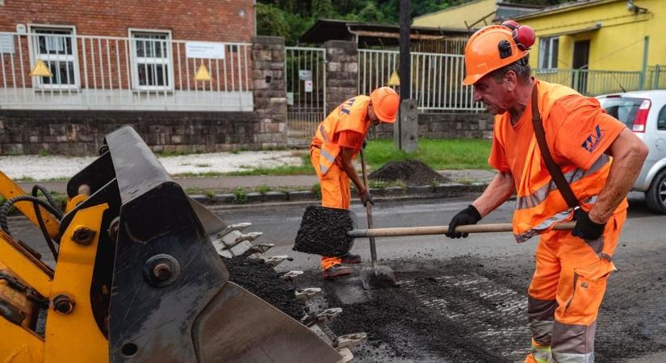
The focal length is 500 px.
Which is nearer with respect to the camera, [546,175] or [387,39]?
[546,175]

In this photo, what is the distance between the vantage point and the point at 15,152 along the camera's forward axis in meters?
10.7

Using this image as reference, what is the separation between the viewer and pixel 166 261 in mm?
1706

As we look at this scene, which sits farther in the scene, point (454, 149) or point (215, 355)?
point (454, 149)

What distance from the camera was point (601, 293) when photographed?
2.28m

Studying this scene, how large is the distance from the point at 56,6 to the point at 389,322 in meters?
16.0

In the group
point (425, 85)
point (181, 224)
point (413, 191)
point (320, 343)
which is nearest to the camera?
point (181, 224)

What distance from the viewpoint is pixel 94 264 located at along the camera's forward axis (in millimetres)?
1997

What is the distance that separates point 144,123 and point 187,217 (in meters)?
10.4

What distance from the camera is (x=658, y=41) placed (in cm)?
1938

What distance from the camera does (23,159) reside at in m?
10.4

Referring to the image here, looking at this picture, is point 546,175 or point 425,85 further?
point 425,85

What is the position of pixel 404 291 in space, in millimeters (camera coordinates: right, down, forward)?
(604, 927, 4227)

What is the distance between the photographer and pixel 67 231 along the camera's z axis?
74.9 inches

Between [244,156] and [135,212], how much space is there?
996 centimetres

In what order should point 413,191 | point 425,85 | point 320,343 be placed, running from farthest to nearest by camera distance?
point 425,85 > point 413,191 > point 320,343

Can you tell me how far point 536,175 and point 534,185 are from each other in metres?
0.06

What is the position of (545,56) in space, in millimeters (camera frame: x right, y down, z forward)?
(10131, -5990, 23984)

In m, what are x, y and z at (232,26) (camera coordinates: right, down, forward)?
(-3.45, -5.31, 17.19)

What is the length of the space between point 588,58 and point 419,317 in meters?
22.7

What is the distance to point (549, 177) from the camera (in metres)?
2.35

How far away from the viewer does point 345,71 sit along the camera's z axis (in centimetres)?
1302

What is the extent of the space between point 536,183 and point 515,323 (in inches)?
65.8
